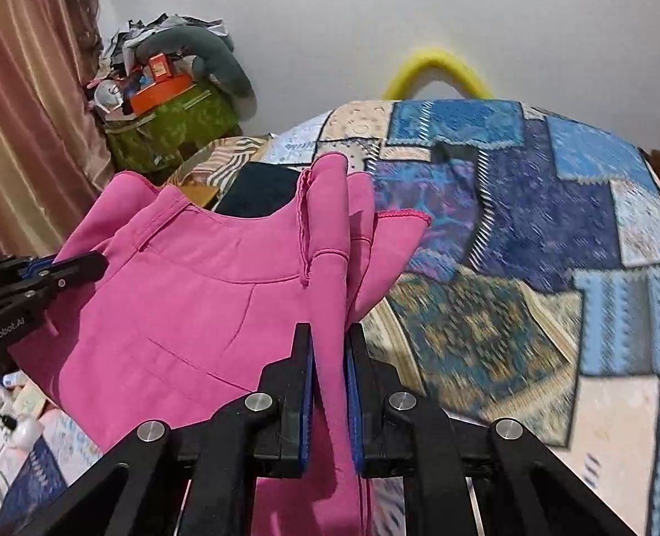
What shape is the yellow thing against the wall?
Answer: It is shaped like a curved arch.
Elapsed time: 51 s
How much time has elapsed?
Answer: 51 seconds
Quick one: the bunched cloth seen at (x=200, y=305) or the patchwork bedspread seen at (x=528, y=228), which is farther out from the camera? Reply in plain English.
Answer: The patchwork bedspread is more distant.
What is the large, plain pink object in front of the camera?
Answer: It is a piece of cloth that looks like a garment.
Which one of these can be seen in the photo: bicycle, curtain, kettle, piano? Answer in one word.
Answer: Curtain
